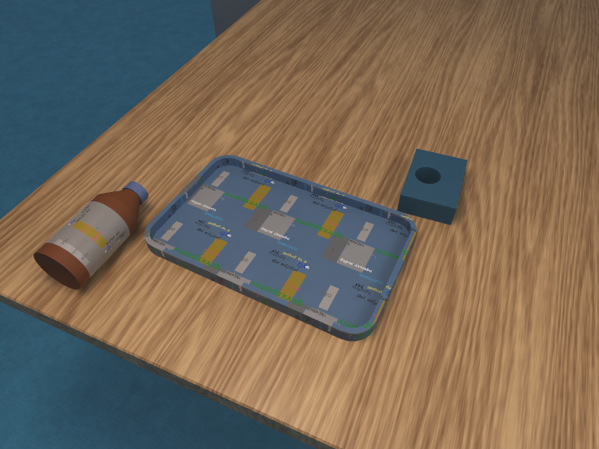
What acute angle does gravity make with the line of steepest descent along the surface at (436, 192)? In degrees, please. 90°
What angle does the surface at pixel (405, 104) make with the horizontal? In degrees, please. 0°
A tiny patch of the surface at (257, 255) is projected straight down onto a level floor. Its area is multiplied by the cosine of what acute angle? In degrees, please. 0°
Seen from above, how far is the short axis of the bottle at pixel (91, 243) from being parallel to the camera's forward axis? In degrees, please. 65°
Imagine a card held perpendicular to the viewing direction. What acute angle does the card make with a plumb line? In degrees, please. 48°
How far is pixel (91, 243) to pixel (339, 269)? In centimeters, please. 27.9 centimetres
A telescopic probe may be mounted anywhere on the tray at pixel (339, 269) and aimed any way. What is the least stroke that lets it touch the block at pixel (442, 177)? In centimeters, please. 1.6 centimetres
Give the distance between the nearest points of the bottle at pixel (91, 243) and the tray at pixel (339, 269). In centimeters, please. 1.1 centimetres
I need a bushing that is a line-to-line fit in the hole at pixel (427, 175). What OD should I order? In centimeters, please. 3.3 centimetres
